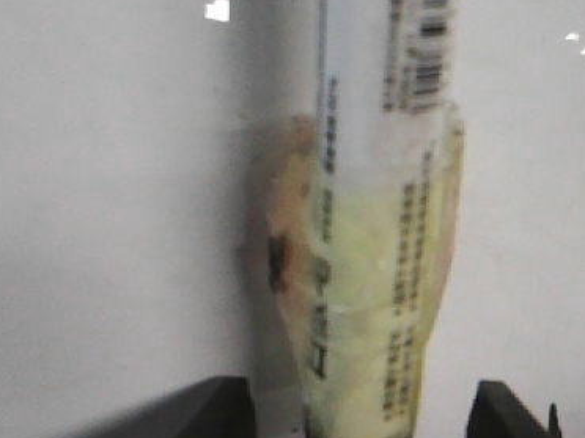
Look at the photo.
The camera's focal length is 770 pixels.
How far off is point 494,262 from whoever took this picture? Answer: 136 mm
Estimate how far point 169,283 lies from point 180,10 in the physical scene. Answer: 40 mm
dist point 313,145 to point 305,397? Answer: 35 mm
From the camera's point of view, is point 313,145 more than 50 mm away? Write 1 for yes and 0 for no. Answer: 1
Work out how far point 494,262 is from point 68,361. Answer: 72 mm
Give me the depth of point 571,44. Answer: 123 mm
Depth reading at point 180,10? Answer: 103 mm
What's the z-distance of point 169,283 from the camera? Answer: 119 mm
